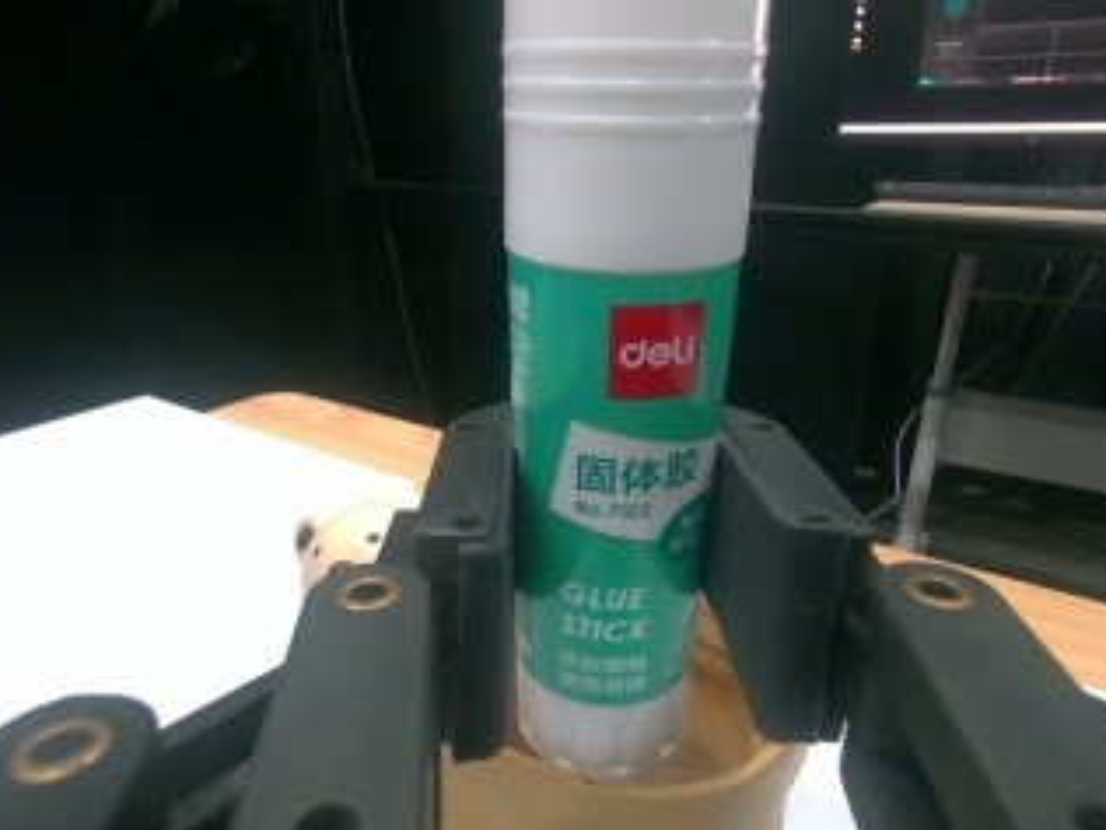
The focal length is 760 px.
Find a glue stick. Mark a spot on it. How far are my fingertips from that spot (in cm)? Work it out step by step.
Where the fingertips would meet: at (590, 465), depth ≈ 11.2 cm
Glue stick: at (628, 71), depth ≈ 6.8 cm
Forward = object depth - fingertip depth = 6.8 - 11.2 = -4.4 cm
Right of the fingertips ≈ 0.0 cm
Down from the fingertips ≈ -3.8 cm
Total distance = √(forward² + right² + down²) = √((-4.4)² + 0.0² + (-3.8)²) = 5.8 cm
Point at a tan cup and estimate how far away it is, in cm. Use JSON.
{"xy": [516, 796], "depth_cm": 10.0}
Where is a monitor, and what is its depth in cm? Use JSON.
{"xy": [1016, 71], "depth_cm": 121.8}
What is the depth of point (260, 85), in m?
1.24
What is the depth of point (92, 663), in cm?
23.6
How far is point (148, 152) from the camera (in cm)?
111.3
